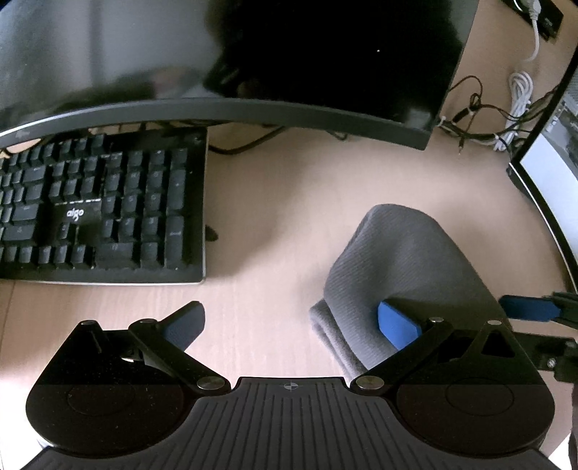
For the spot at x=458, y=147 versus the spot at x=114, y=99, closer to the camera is the spot at x=114, y=99.
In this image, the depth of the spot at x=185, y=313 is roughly 11.1 cm.
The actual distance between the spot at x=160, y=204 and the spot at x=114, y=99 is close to 8.8 cm.
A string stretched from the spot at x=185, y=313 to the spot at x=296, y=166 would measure 21.2 cm.
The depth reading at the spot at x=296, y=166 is 28.4 cm.
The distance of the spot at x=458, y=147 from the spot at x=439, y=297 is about 39.7 cm.
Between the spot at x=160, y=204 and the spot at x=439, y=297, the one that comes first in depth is the spot at x=439, y=297.
